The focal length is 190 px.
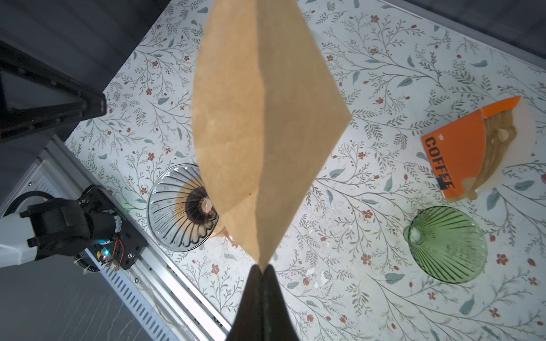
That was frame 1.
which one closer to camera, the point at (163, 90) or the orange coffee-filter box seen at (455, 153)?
the orange coffee-filter box seen at (455, 153)
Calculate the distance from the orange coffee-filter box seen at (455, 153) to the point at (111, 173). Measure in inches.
around 27.5 in
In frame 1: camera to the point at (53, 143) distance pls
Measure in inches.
around 20.7 in
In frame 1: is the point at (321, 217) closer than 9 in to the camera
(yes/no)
no
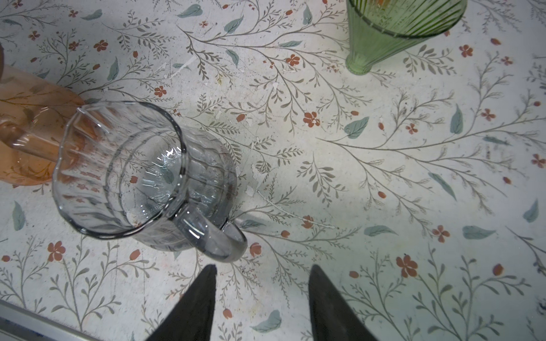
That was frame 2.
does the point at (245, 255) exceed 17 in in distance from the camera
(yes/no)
no
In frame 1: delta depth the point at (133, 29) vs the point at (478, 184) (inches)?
around 9.7 in
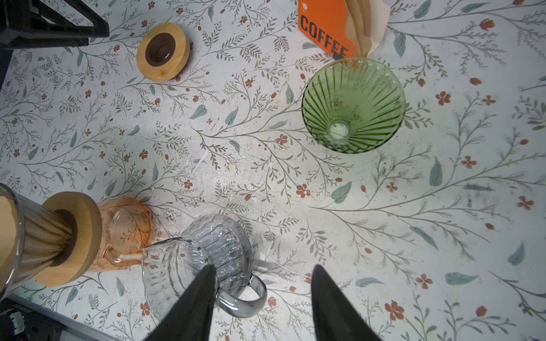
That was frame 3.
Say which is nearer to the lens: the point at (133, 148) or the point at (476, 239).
the point at (476, 239)
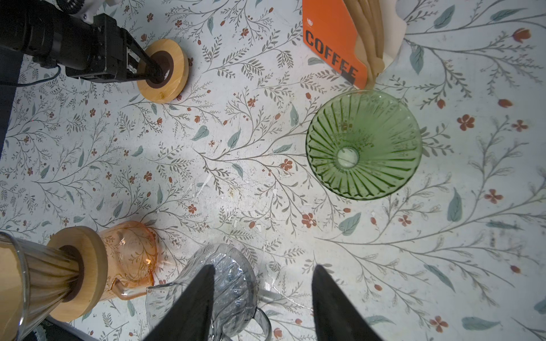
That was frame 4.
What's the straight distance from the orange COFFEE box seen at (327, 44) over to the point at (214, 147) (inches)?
around 8.1 in
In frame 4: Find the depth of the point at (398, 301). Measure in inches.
around 8.6 in
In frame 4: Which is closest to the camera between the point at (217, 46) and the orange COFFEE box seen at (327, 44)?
the orange COFFEE box seen at (327, 44)
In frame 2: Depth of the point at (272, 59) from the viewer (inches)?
around 9.2 in
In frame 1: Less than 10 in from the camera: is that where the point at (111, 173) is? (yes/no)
no
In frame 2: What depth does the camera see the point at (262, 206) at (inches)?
around 7.7 in
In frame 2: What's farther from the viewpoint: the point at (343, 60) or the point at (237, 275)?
the point at (343, 60)
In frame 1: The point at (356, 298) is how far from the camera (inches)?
around 13.4 in
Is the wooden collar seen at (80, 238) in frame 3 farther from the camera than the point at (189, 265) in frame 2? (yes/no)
yes
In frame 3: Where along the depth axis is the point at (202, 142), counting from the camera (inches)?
around 12.3 in
